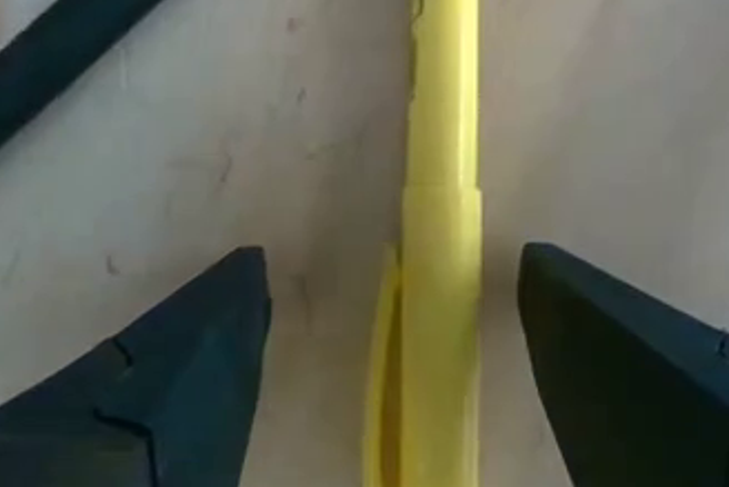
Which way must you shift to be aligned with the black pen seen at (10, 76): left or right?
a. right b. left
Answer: b. left
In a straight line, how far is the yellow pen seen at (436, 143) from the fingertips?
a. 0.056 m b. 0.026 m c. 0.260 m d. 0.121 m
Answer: b. 0.026 m
